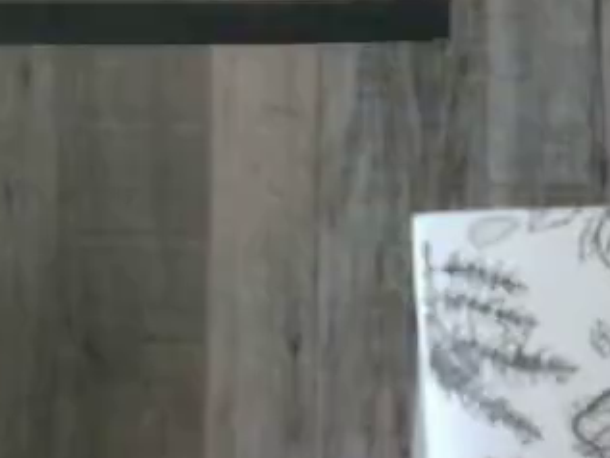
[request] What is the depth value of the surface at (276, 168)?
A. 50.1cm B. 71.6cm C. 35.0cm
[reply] A
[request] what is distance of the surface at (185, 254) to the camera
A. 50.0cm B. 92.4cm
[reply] A
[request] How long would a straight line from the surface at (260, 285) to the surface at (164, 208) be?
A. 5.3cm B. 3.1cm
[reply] A
